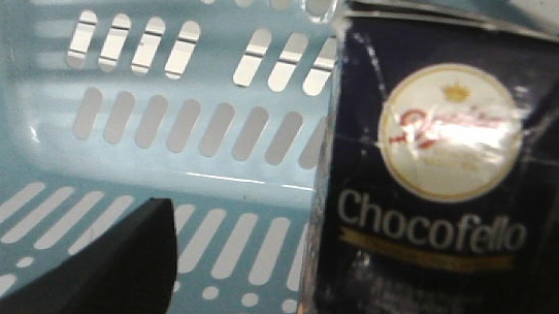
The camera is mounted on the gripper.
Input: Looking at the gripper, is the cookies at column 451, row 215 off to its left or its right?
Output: Right.
